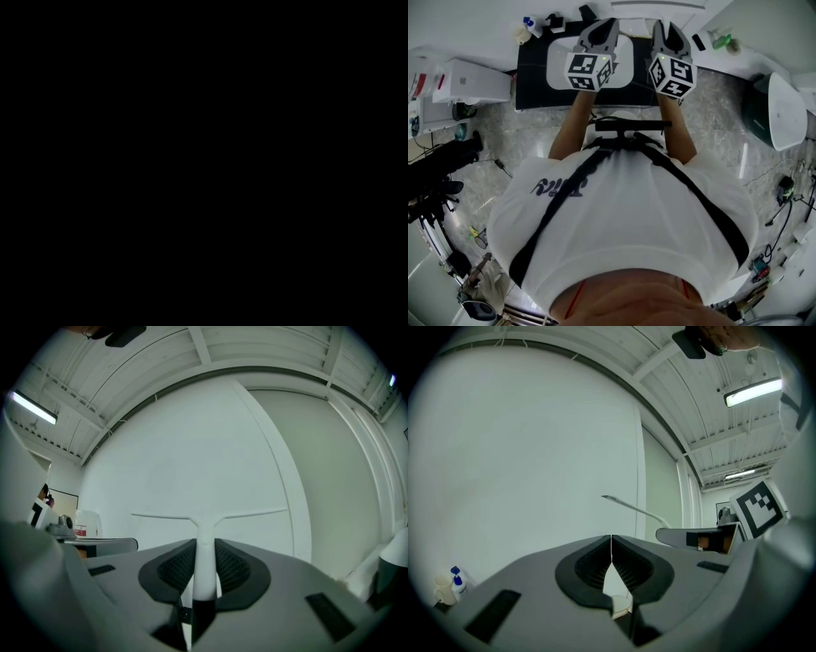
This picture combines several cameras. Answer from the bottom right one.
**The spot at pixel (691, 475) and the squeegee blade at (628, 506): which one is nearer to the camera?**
the squeegee blade at (628, 506)

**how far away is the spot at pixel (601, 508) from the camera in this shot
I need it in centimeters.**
42.4 cm

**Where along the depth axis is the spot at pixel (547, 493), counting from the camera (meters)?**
0.309 m

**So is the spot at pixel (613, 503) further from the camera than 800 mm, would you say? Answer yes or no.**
no

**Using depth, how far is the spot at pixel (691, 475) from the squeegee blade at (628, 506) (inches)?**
117.0 in

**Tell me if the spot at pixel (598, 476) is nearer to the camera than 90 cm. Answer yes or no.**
yes

